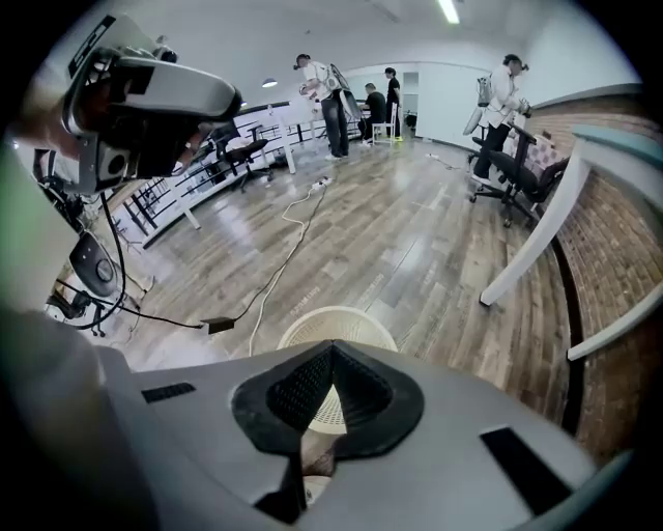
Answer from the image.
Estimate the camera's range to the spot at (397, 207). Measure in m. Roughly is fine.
Roughly 1.09 m.
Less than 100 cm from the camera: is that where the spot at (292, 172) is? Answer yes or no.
No.
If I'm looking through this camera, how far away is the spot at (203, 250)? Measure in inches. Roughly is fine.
Approximately 40 in.
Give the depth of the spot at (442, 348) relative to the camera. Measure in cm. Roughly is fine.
It's roughly 48 cm from the lens.
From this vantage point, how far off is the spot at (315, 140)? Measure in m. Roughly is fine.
2.37 m or so.
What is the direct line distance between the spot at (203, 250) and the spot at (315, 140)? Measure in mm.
~2611 mm
